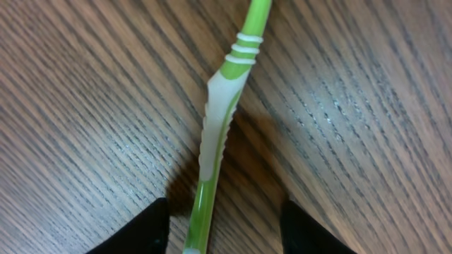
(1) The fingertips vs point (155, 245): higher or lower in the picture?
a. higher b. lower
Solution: a
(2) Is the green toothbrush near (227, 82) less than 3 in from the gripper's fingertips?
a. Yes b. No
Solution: a
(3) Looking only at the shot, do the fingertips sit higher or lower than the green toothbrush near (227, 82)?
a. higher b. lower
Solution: b
